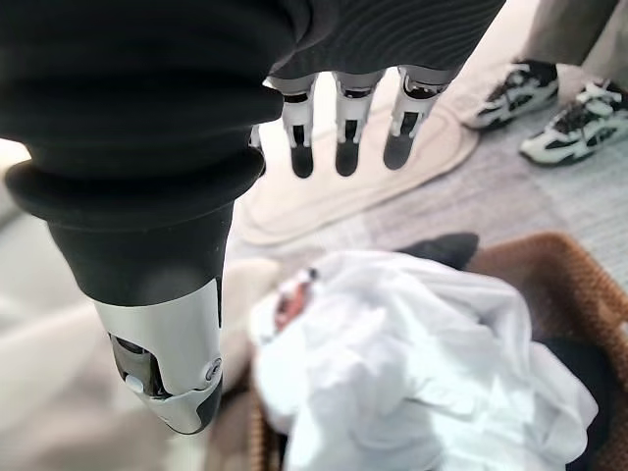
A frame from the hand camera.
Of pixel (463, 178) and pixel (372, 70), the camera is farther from pixel (463, 178).
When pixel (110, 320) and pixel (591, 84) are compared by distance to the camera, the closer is pixel (110, 320).
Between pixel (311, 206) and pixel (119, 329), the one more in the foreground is pixel (119, 329).
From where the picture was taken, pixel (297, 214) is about 36.5 inches away.
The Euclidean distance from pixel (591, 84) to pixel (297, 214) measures 28.0 inches.
